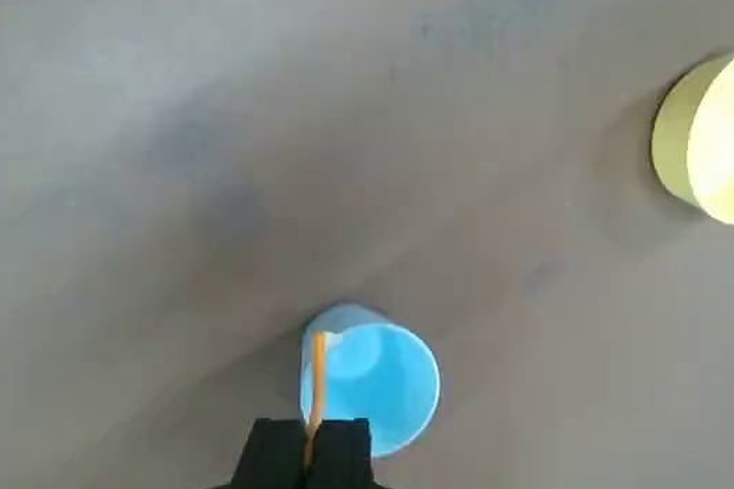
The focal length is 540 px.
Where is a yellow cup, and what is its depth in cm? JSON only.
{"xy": [726, 131], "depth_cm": 39.1}
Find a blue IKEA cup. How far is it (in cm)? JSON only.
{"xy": [371, 378], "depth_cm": 36.5}
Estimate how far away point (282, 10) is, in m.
0.30
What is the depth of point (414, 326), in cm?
37.7
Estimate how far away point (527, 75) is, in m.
0.34
